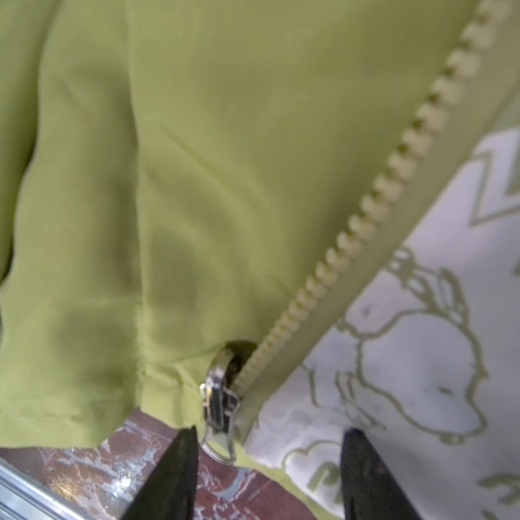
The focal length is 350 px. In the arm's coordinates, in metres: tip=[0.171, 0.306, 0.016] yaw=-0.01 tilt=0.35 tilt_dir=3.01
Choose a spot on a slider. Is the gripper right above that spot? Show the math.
Slider: at (222, 405)
Spot straight below the gripper: (265, 434)
Error right in the image ≈ -0.011 m
Error up in the image ≈ 0.011 m
Image right, in the arm's axes = (cos(yaw), sin(yaw)) = (cos(-0.01), sin(-0.01)) = (1.000, -0.010)
Image up, in the arm's axes = (-sin(yaw), cos(yaw)) = (0.010, 1.000)
Move = error right × image right + error up × image up = -0.011 × (1.000, -0.010) + 0.011 × (0.010, 1.000) = (-0.011, 0.011) m
New position = tip + move = (0.171, 0.306) + (-0.011, 0.011) = (0.160, 0.317) m
Length of the move = √((-0.011)² + 0.011²) = 0.016 m
Lined up (within 0.02 m)? 0.016 < 0.02, so yes
